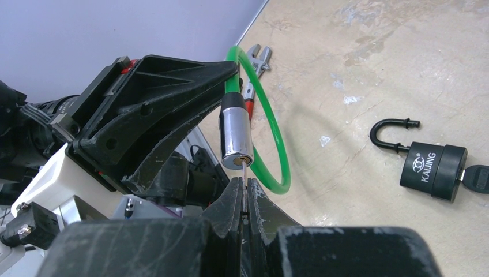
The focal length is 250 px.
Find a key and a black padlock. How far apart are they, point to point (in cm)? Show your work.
Key: at (474, 178), depth ~ 23.8 cm
Black padlock: at (435, 161), depth ~ 25.5 cm
Gap across the image ~ 2.9 cm
Depth gap = 25.5 - 23.8 = 1.7 cm
Distance = sqrt(gap across the image**2 + depth gap**2) = sqrt(2.9**2 + 1.7**2) = 3.4 cm
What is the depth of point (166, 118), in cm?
19.8
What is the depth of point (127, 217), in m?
0.683
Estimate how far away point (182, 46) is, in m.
0.601
